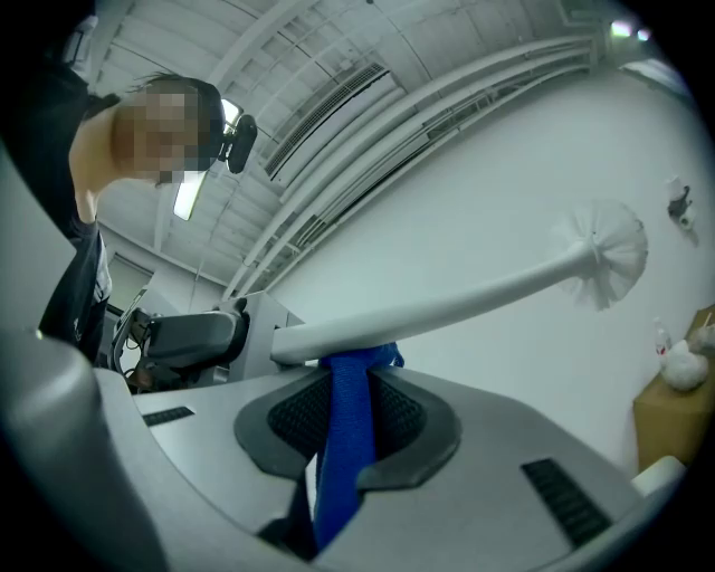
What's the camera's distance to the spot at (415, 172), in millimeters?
about 1242 millimeters
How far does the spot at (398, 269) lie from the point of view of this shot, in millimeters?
about 998 millimeters
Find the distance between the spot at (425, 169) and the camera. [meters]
about 1.177 meters
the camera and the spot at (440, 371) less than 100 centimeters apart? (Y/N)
Y
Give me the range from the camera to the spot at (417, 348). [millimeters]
about 747 millimeters
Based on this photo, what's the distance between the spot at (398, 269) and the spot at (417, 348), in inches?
about 18.3 inches
